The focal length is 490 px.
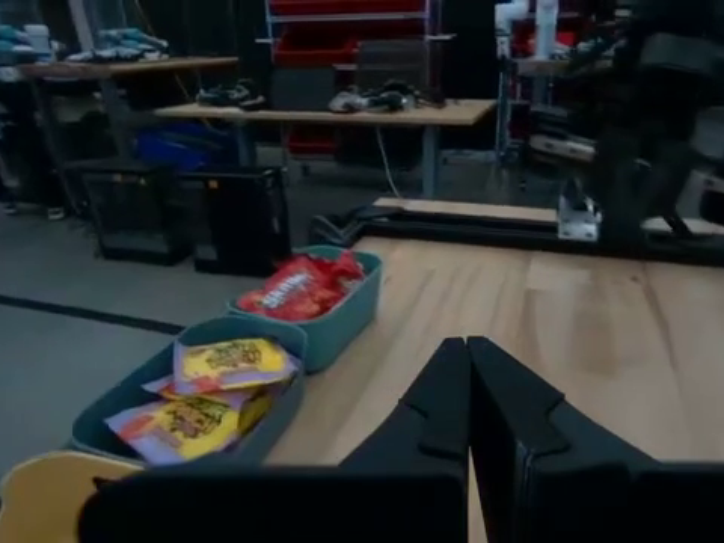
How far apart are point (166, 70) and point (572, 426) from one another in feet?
12.479

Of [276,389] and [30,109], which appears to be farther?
[30,109]

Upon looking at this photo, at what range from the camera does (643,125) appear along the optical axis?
34.0cm

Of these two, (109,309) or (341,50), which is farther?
(341,50)

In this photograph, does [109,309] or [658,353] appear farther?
[109,309]

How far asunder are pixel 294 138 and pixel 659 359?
333.9cm

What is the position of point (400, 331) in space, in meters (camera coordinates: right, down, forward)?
(0.040, 0.061, 0.496)

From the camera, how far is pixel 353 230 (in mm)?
723

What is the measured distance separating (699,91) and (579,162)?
0.091 m

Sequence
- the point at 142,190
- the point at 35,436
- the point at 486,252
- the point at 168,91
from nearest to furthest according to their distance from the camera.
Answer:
1. the point at 486,252
2. the point at 35,436
3. the point at 142,190
4. the point at 168,91

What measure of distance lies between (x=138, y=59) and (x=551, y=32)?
2706 mm

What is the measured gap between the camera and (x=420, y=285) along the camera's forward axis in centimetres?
58.4

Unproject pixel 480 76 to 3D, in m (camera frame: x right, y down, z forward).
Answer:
(0.820, -1.346, 3.303)

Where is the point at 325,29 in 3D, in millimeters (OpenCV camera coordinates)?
(-250, -1697, 3472)

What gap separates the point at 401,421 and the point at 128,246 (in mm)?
3164

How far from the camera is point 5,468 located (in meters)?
1.518

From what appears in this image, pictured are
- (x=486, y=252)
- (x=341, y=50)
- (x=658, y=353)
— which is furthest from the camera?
(x=341, y=50)

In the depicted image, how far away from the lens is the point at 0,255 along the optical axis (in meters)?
3.082

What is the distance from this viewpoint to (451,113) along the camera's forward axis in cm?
241.1

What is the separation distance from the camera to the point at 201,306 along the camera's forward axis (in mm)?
2354

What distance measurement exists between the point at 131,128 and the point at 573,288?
3386 millimetres

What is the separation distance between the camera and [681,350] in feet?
1.404

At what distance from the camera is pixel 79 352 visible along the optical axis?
2.069 metres
